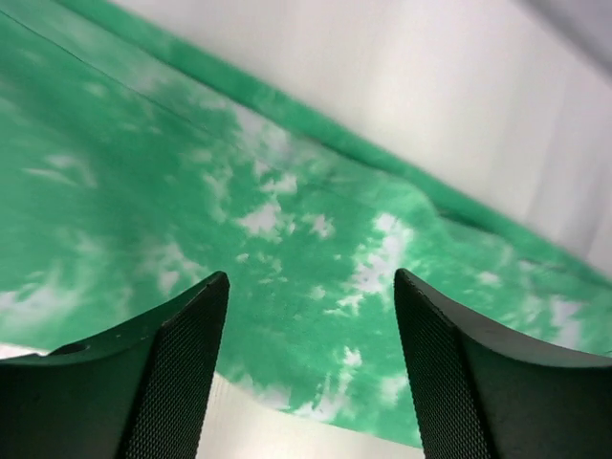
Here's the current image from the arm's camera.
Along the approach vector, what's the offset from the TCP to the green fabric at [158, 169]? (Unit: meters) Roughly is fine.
0.06 meters
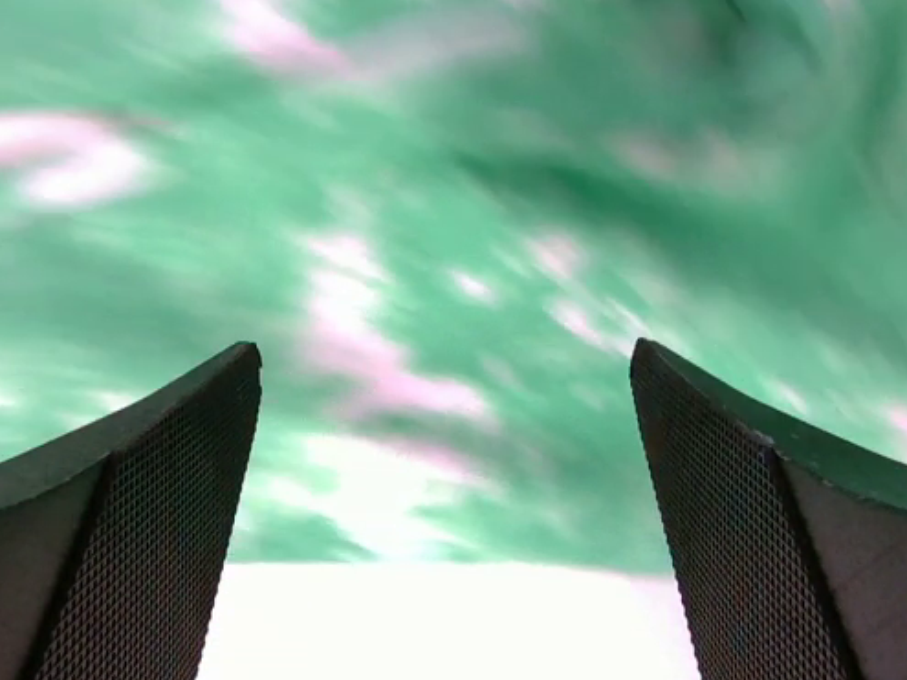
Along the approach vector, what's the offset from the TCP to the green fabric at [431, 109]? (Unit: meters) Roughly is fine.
0.11 meters
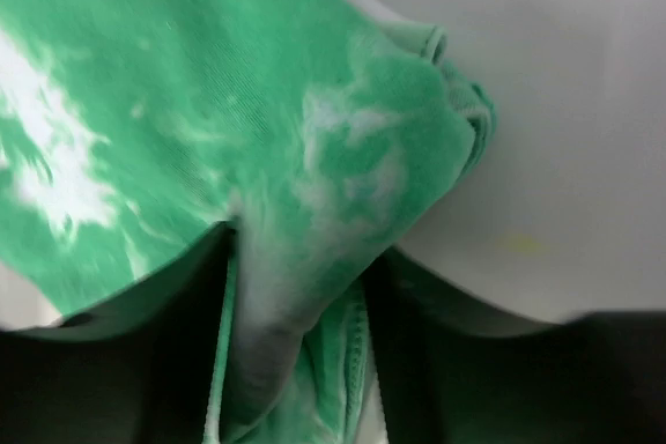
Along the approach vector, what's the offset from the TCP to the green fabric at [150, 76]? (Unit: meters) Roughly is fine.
0.05 meters
